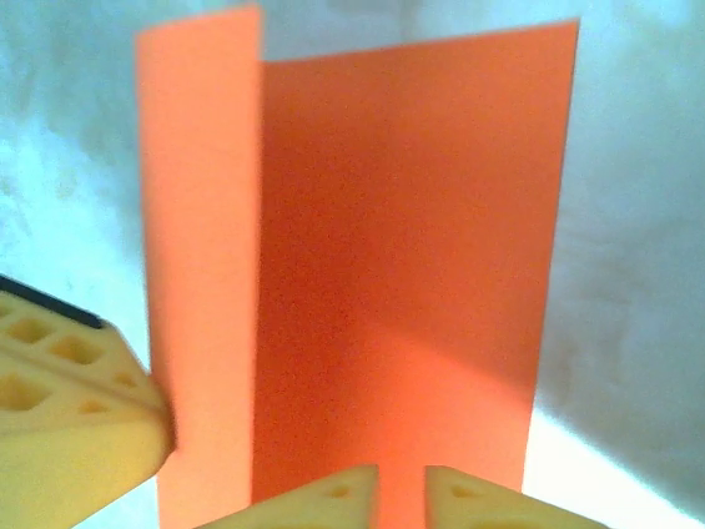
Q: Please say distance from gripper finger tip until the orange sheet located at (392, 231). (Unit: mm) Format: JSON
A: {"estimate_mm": 59}
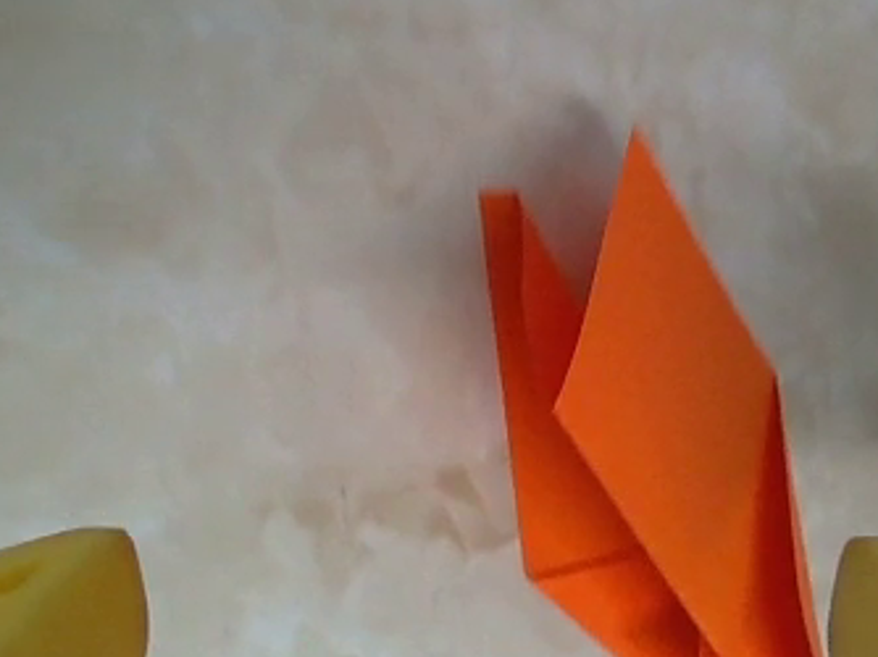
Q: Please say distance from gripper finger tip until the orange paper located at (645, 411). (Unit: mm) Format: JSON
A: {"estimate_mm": 143}
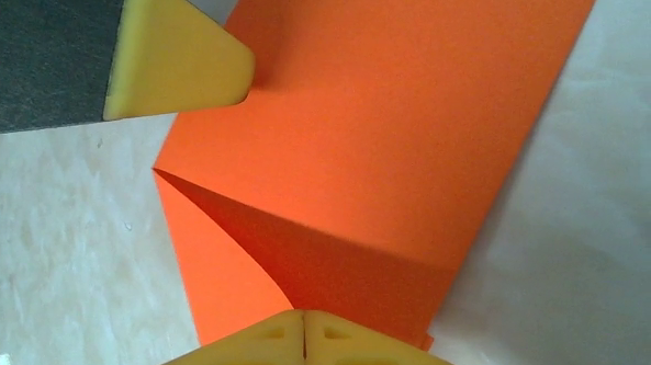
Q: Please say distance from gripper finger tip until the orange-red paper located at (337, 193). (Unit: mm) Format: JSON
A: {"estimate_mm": 44}
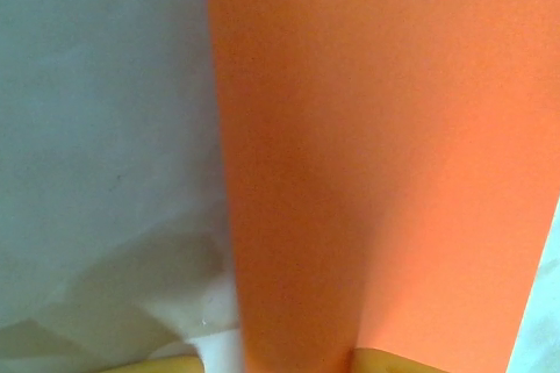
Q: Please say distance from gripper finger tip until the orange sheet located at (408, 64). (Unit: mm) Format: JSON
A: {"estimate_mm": 64}
